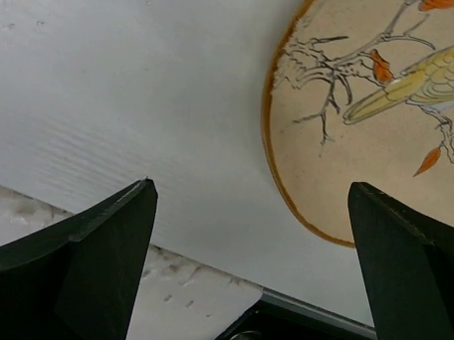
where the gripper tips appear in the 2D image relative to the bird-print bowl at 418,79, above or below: below
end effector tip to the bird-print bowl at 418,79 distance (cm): 11
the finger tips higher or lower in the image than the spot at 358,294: higher
